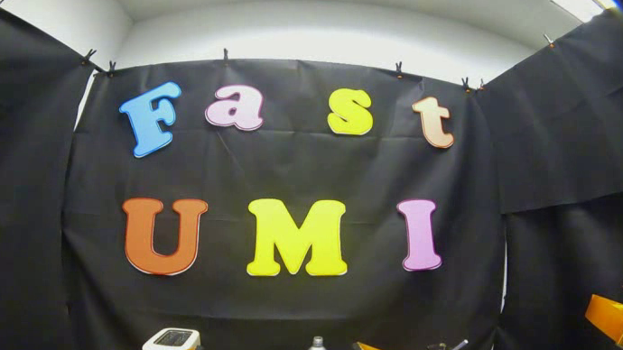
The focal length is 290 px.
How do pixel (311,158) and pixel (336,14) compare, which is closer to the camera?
pixel (311,158)
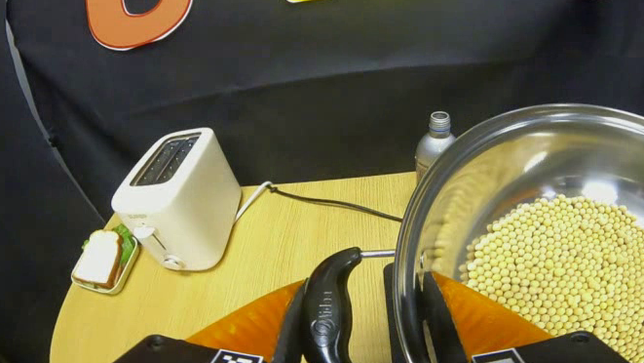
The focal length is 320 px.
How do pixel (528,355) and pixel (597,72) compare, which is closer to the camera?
pixel (528,355)
